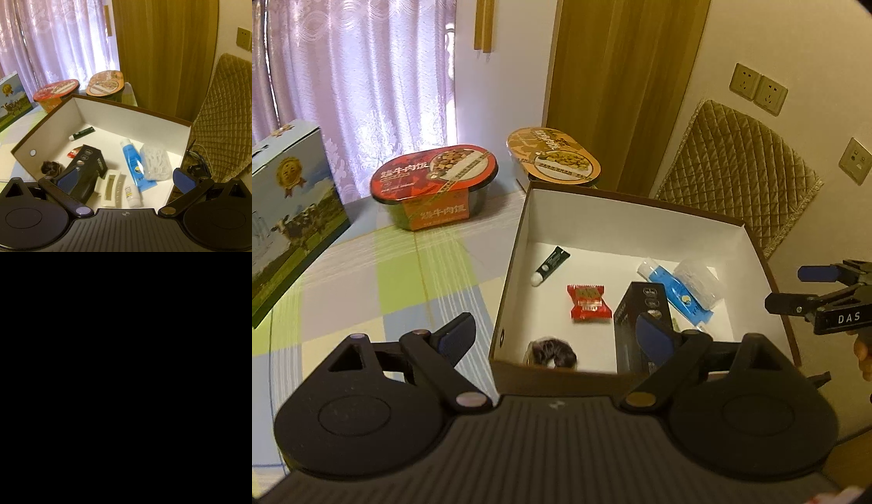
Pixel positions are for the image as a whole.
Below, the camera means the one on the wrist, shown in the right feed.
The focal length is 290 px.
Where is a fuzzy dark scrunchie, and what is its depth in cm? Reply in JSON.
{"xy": [552, 350], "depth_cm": 30.6}
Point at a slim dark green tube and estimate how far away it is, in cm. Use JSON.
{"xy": [550, 264], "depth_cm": 42.0}
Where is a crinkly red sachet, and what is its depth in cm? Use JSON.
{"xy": [588, 303], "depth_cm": 35.6}
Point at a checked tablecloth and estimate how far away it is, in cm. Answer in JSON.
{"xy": [379, 279], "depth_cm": 36.9}
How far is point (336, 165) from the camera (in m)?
1.01
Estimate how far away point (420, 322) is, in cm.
34.0
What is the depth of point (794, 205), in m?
0.54
